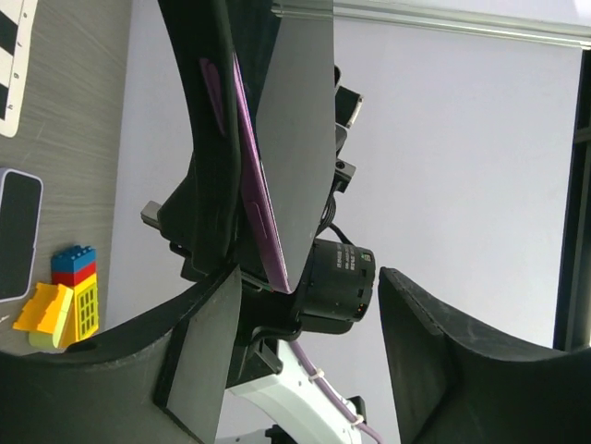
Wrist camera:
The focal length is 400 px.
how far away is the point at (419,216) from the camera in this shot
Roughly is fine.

The distance from the camera to the point at (419,216) comes out to 818 mm.

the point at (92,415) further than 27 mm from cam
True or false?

True.

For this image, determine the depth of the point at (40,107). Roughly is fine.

Relative to the camera, the point at (40,107) sits at a depth of 523 mm.

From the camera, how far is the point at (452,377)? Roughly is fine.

In this image, the depth of the point at (452,377) is roughly 68 mm.

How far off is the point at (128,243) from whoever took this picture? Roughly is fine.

Relative to the camera, the point at (128,243) sits at a depth of 797 mm.

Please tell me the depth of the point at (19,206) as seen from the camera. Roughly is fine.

From where the picture was taken, the point at (19,206) is about 485 mm away.

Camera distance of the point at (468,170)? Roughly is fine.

The distance from the camera to the point at (468,170) comes out to 817 mm.

